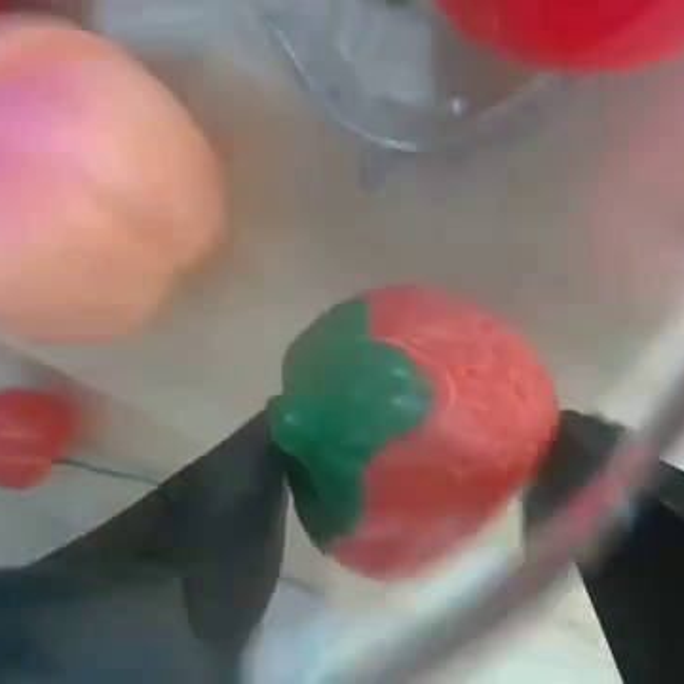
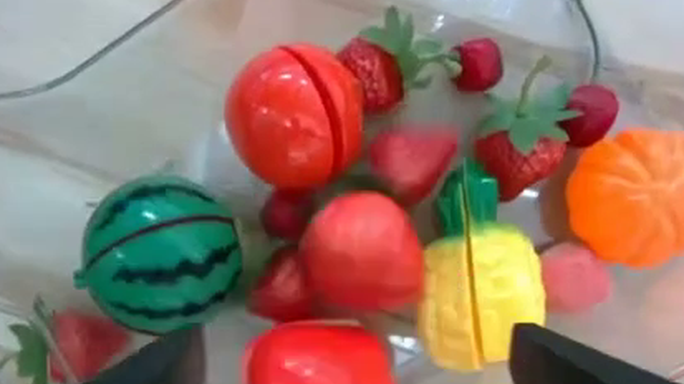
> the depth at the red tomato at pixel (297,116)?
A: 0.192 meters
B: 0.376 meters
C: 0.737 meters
A
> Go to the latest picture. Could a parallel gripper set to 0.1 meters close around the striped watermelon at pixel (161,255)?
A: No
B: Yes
B
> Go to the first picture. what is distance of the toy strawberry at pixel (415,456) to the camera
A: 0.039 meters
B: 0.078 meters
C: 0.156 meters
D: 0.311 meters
B
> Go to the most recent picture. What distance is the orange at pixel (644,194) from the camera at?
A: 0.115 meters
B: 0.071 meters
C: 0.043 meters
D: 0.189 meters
D
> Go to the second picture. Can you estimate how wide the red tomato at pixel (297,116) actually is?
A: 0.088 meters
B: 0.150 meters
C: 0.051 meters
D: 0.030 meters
C
